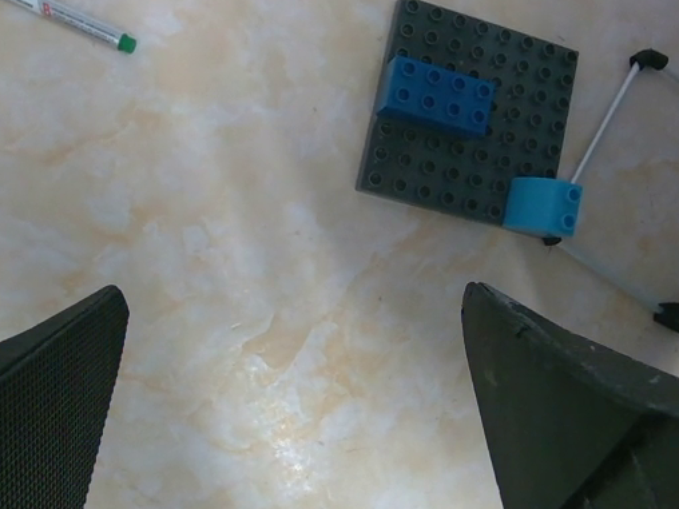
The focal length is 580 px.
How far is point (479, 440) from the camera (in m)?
0.366
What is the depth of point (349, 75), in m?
0.364
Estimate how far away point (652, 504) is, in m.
0.069
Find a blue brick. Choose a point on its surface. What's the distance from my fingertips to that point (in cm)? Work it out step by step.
Where the fingertips would meet: at (294, 298), depth ≈ 14.9 cm
Blue brick: at (436, 96), depth ≈ 34.1 cm
Ahead = object depth − fingertip depth = 34.1 − 14.9 = 19.2 cm
Right of the fingertips ≈ 8.4 cm
Down from the fingertips ≈ -9.4 cm
Straight-line distance = √(ahead² + right² + down²) = √(19.2² + 8.4² + (-9.4)²) = 23.0 cm
